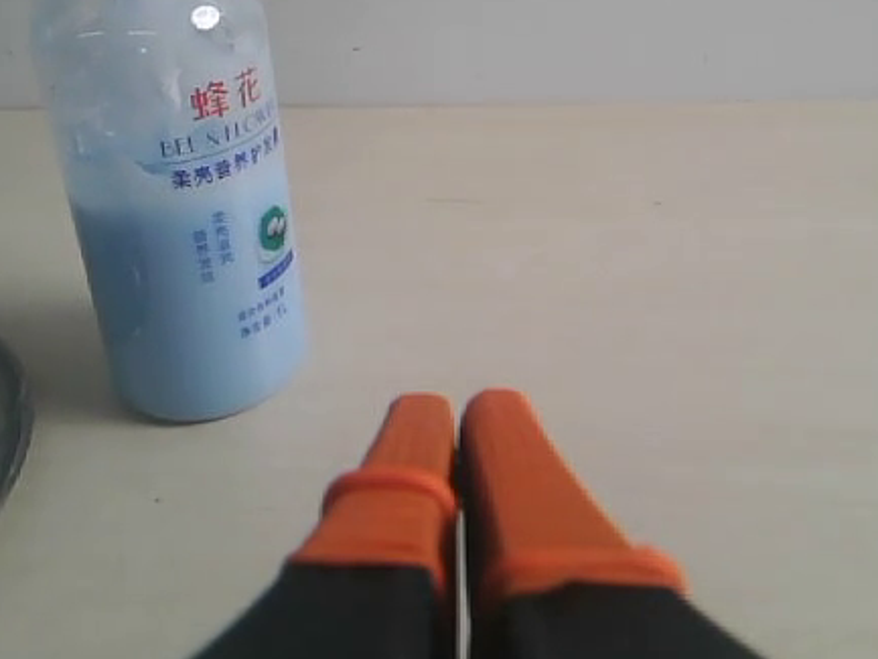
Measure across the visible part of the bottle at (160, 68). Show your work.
Actual span ≈ 8.1 cm
Opposite edges: (44, 97), (266, 42)
Span in pixels = √((266 - 44)² + (97 - 42)²) = 229 px
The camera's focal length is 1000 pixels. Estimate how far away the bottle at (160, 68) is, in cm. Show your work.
Distance from the camera = focal length · actual span / span in pixels = 1000 · 8.1 / 229 = 35.4 cm
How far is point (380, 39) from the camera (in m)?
0.674
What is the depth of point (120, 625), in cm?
33.7
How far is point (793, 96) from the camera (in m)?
0.671
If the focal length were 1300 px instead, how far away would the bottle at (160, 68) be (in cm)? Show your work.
Distance from the camera = focal length · actual span / span in pixels = 1300 · 8.1 / 229 = 46.0 cm
